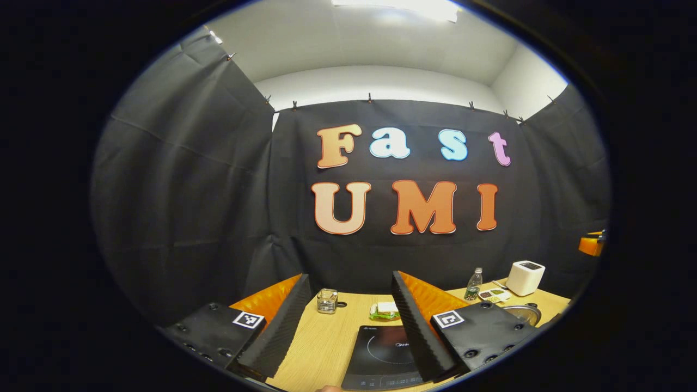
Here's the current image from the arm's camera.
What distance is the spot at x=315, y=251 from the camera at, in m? It's roughly 0.95m from the lens.
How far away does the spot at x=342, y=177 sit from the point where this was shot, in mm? Around 988mm.
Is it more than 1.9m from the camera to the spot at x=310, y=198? No
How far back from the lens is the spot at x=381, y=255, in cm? 88cm or so.
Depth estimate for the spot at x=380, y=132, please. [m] 1.00m.
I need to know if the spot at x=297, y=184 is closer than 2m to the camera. Yes
